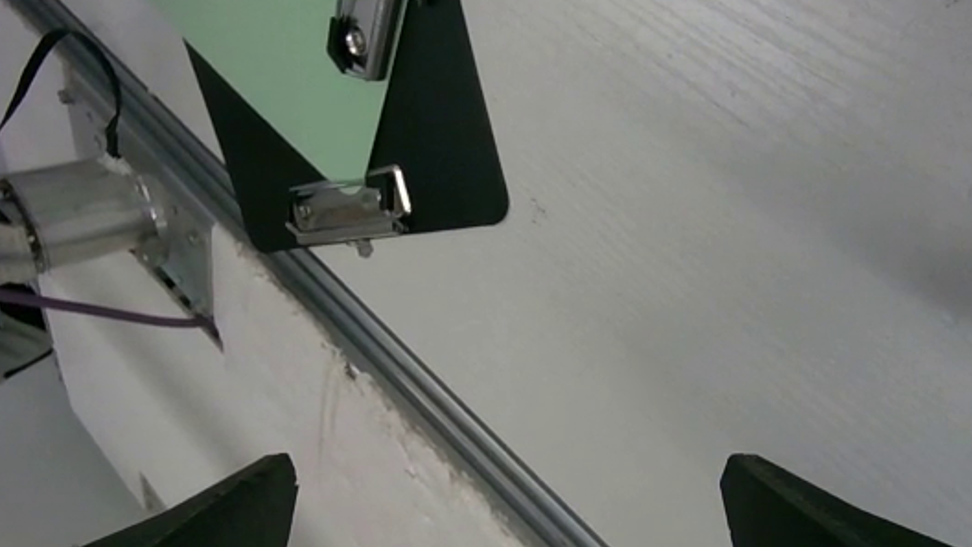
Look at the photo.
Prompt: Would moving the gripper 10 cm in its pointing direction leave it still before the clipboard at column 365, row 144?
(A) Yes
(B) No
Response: (A) Yes

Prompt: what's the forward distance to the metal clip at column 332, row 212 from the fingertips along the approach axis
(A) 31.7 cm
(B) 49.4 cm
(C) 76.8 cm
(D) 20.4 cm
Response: (D) 20.4 cm

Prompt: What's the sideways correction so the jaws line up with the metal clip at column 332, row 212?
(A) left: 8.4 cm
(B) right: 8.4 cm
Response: (A) left: 8.4 cm

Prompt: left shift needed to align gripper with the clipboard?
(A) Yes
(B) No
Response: (A) Yes

